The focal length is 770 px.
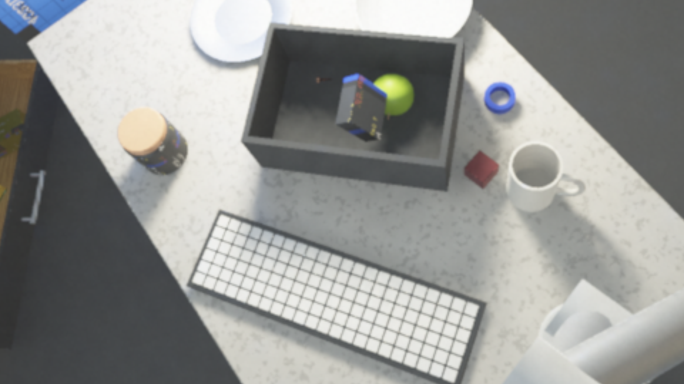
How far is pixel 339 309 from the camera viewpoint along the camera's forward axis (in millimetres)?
1133

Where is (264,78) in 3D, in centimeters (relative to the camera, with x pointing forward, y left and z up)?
(116.1, 11.9, 17.3)

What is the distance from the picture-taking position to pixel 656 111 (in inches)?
70.56

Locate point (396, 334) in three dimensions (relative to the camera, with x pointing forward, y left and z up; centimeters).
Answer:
(111.2, -7.8, -20.3)

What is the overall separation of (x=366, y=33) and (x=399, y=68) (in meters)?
0.114

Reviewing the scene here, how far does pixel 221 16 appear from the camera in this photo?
1327 mm

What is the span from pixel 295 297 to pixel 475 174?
0.322 metres

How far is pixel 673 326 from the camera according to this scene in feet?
2.551

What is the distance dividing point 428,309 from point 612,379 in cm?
39.6

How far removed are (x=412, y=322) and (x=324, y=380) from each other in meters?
0.153

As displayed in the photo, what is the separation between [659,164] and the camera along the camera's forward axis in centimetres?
175.7

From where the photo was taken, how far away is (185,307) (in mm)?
1836

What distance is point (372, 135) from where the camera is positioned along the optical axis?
113.0 cm

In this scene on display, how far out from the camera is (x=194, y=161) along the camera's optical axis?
125.8cm

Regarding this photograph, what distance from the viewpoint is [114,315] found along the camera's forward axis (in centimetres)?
185.9

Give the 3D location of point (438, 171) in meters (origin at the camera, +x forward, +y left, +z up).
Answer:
(1.087, -0.135, 0.030)

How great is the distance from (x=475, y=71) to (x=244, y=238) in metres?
0.451
